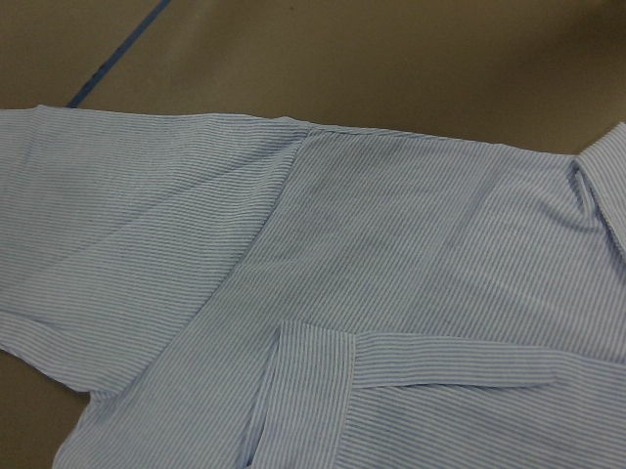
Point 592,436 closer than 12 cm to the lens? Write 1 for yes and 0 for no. 0
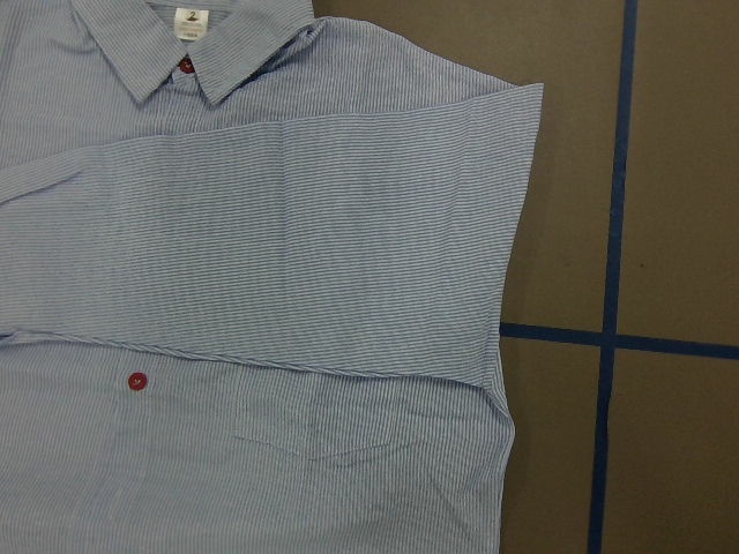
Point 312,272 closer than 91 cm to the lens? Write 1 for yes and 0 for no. 1
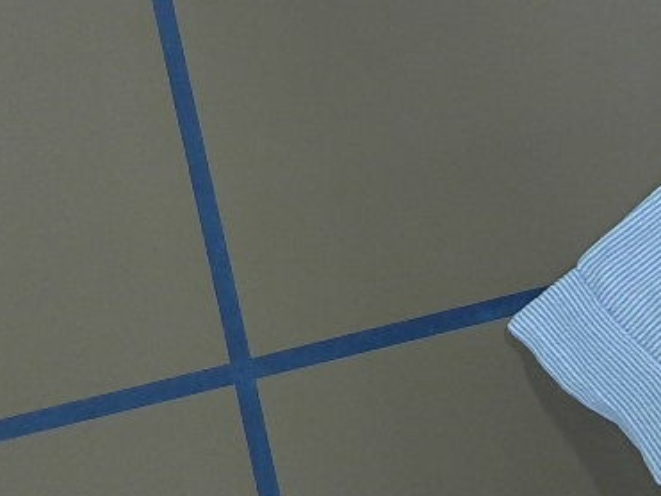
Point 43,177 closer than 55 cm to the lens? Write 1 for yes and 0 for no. 1
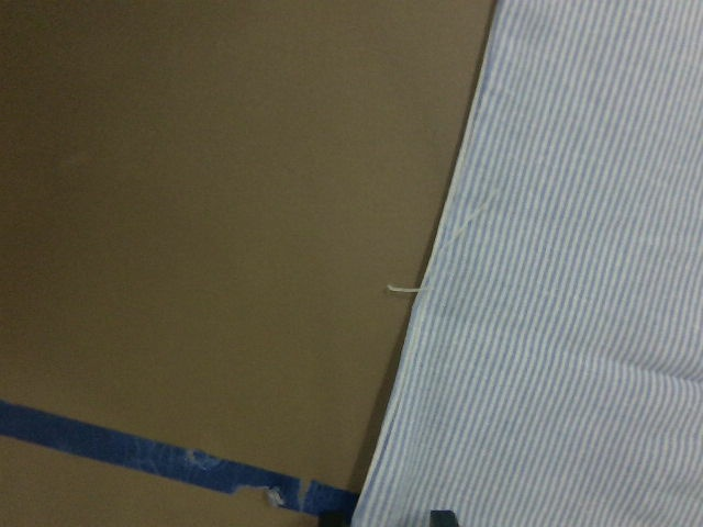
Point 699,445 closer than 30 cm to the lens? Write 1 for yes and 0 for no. 1
